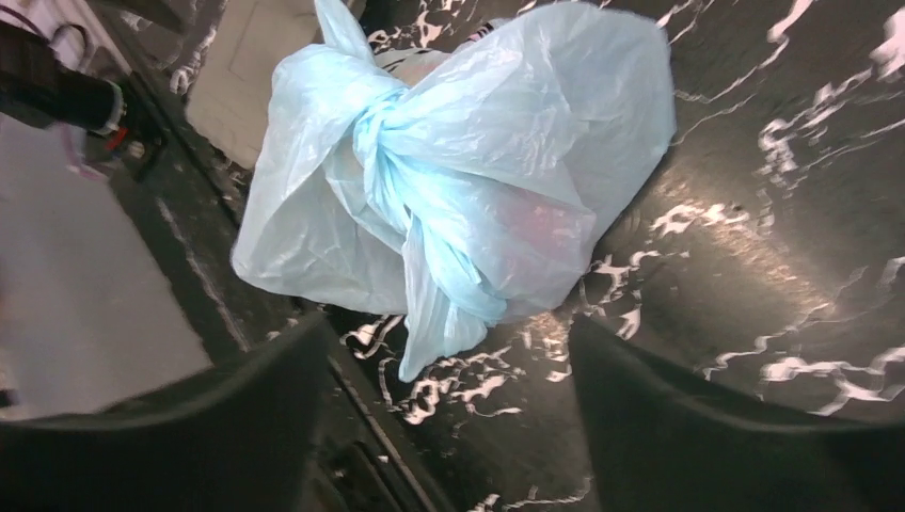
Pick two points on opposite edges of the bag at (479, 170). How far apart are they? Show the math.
Real span ≈ 18.9 cm
Endpoints: (295, 53), (595, 244)
Span in pixels = √((595 - 295)² + (244 - 53)²) = 356 px
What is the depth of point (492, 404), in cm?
34.8
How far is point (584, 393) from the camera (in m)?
0.127
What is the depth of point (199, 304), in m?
0.497
